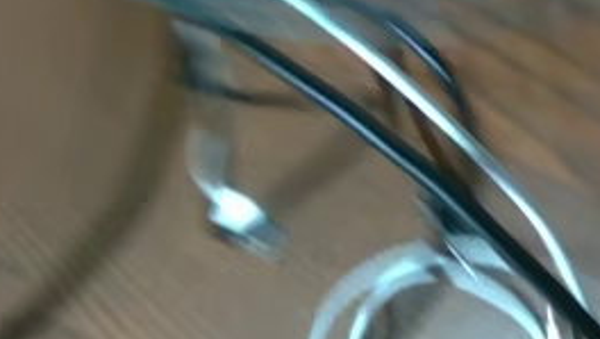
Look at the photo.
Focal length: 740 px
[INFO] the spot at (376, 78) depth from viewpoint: 31.5 centimetres
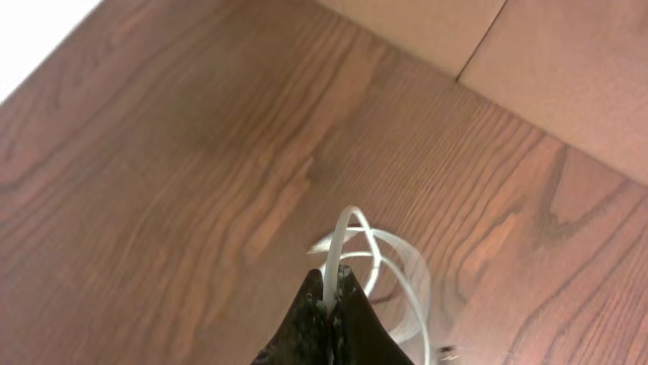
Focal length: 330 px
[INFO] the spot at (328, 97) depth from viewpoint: 35.3 centimetres
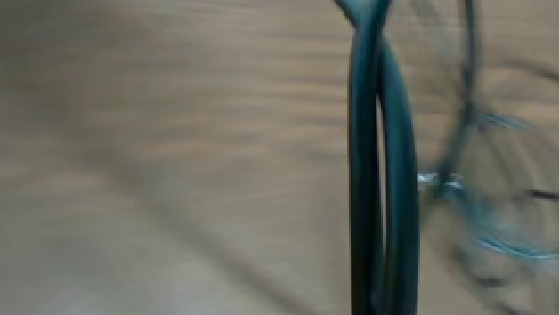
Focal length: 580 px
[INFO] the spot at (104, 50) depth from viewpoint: 30.0 centimetres
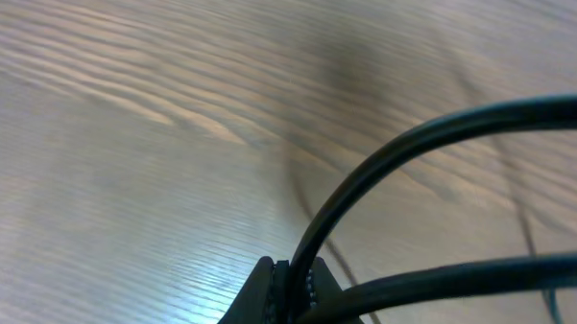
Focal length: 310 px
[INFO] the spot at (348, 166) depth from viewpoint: 25.5 centimetres
